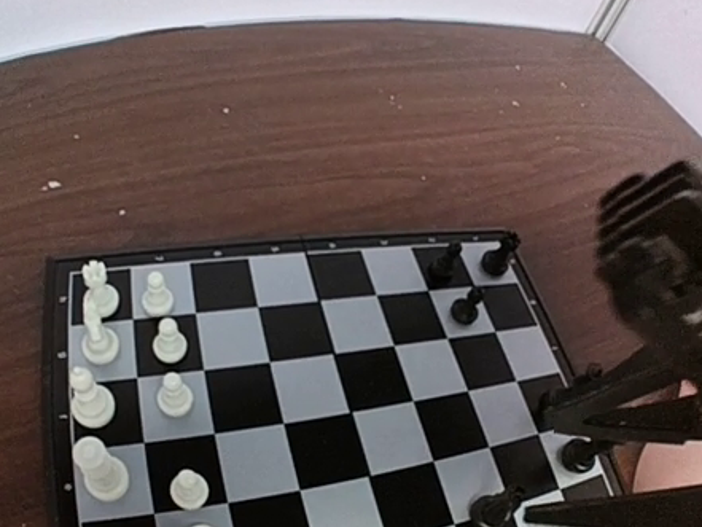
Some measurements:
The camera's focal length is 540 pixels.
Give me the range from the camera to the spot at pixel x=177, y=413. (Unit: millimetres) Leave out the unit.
219
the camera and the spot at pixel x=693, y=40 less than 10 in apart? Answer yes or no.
No
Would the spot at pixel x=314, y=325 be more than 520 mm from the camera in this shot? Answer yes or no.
No
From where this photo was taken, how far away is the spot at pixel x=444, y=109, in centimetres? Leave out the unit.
45.5
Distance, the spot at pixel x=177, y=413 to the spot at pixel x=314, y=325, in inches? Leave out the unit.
3.2
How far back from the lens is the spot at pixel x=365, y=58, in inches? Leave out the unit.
18.9
